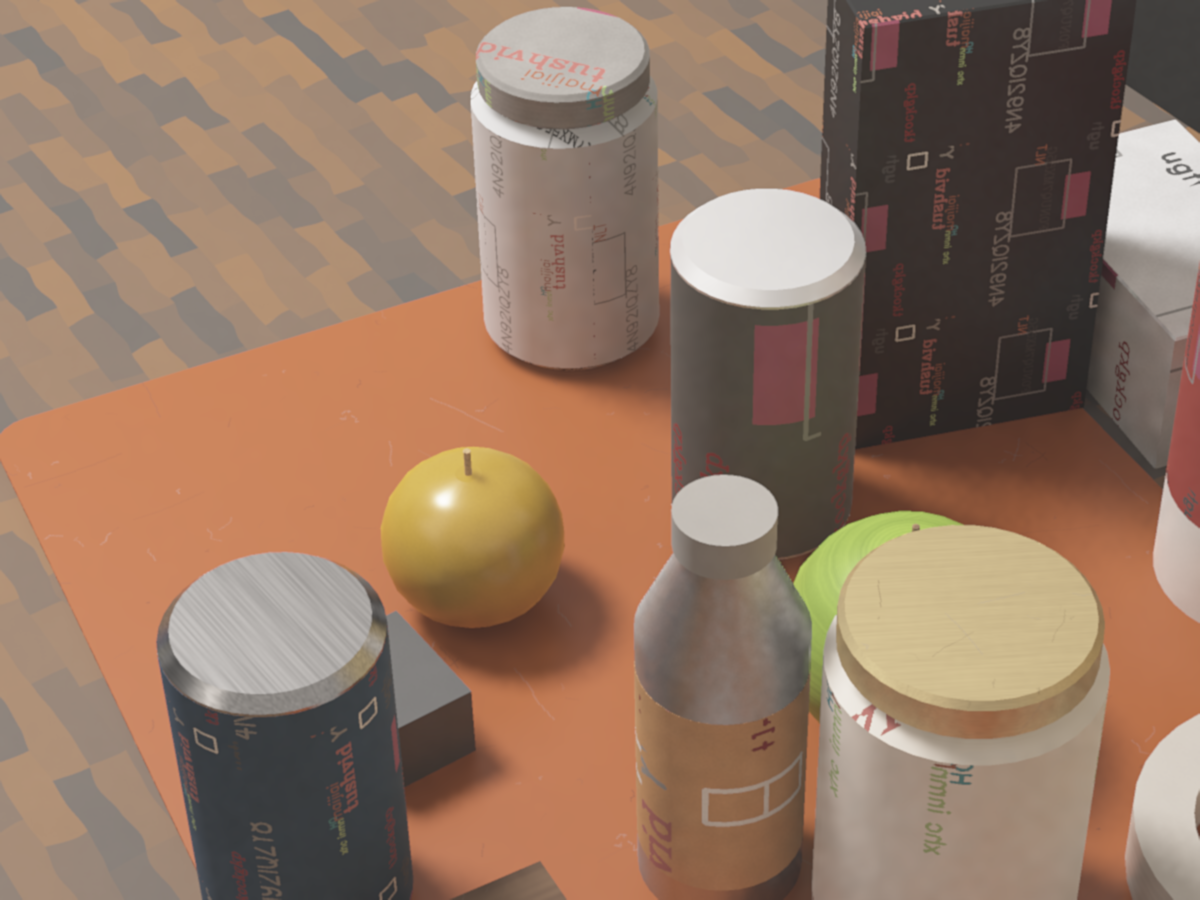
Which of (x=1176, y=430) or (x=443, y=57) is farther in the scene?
(x=443, y=57)

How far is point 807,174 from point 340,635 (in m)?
0.45

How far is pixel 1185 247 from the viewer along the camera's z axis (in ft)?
3.22

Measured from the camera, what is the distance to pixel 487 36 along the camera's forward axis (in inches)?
38.39

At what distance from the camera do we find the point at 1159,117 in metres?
1.16

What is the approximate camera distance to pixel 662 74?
3.914 feet

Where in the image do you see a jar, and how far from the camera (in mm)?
(959, 722), 714 mm

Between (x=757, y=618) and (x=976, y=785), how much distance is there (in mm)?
77

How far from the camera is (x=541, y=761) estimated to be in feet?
2.86

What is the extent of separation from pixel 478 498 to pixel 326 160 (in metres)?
0.31

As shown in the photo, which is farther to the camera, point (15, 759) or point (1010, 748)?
point (15, 759)

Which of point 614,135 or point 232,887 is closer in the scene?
point 232,887

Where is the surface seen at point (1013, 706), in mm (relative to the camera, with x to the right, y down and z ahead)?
(112, 69, 711)

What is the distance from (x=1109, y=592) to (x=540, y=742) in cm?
21.1

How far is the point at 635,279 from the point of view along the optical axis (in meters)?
1.01

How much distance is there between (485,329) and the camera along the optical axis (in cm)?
105.0

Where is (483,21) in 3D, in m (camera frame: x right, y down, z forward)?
(-0.055, -0.201, 1.231)

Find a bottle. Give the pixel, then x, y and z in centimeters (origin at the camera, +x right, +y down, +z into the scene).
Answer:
(721, 703), at (3.5, 7.3, 75.5)

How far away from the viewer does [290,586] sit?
76.1 centimetres
